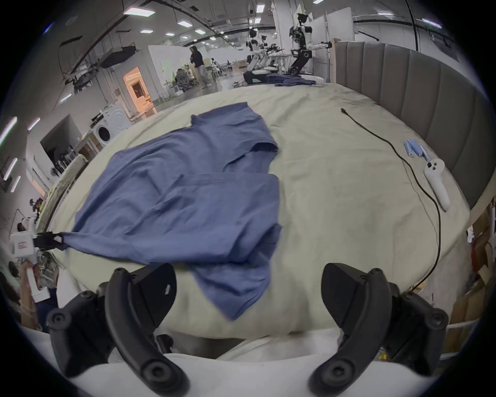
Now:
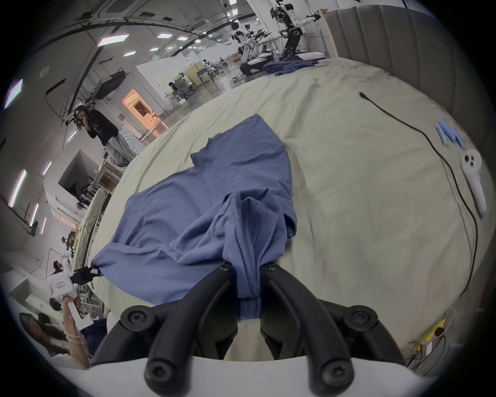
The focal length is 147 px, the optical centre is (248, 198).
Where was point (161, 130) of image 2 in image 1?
[152, 115]
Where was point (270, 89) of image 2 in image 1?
[267, 94]
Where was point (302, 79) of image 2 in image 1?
[296, 92]
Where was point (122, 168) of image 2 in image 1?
[106, 141]
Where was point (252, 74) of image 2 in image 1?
[253, 83]
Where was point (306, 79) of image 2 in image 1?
[300, 93]
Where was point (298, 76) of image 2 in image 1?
[294, 89]
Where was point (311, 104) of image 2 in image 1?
[299, 109]
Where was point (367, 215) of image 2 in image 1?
[331, 180]
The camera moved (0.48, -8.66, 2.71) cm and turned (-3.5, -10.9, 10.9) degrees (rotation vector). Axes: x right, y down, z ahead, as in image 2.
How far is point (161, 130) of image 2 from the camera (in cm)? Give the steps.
Match in image 1: (152, 115)
Lens distortion: too large to triangulate
Depth by eye ≈ 390.3 cm
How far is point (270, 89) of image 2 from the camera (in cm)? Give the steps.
Match in image 1: (267, 94)
Lens distortion: too large to triangulate
Depth by eye ≈ 48.4 cm
